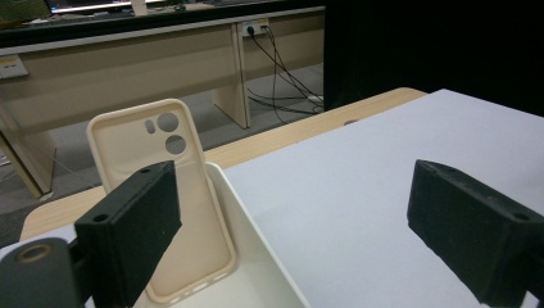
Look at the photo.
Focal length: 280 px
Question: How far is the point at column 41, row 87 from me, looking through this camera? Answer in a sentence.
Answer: Along the camera's viewing axis, the point at column 41, row 87 is 121.2 cm out.

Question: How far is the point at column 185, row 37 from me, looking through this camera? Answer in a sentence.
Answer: Along the camera's viewing axis, the point at column 185, row 37 is 145.8 cm out.

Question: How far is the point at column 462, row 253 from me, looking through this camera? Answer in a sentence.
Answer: Along the camera's viewing axis, the point at column 462, row 253 is 7.4 cm out.

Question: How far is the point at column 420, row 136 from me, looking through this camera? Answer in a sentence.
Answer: Along the camera's viewing axis, the point at column 420, row 136 is 43.5 cm out.

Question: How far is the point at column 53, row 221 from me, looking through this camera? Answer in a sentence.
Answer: Along the camera's viewing axis, the point at column 53, row 221 is 50.4 cm out.

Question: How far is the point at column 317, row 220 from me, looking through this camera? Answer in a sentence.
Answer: Along the camera's viewing axis, the point at column 317, row 220 is 31.9 cm out.

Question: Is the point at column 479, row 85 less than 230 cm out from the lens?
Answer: Yep.

